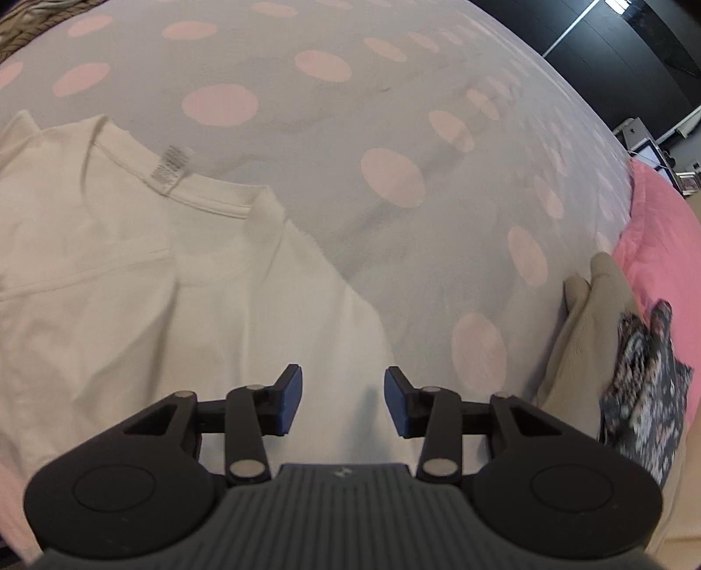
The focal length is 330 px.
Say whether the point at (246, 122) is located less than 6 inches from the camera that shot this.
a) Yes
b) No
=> b
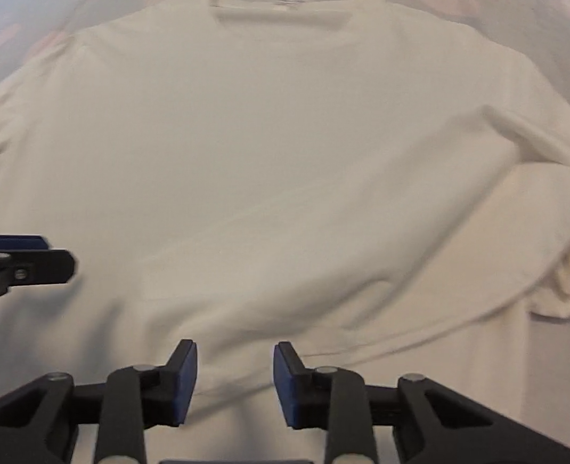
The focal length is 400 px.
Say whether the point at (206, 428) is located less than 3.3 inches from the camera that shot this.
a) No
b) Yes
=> a
